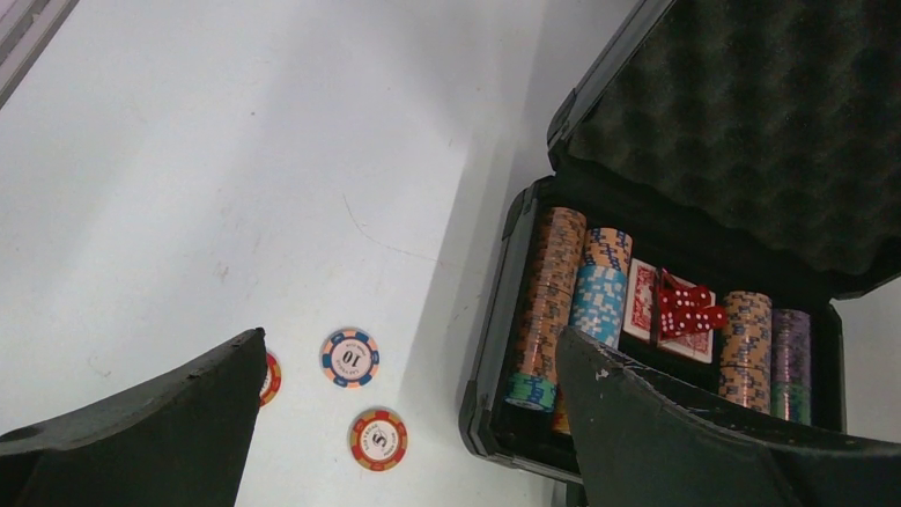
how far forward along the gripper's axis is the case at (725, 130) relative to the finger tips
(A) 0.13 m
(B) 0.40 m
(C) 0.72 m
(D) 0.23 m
D

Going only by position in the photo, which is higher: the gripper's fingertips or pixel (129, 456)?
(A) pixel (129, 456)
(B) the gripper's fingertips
B

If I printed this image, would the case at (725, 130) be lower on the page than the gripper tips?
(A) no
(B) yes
A

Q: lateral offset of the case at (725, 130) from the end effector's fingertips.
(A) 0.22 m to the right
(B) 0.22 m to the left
A

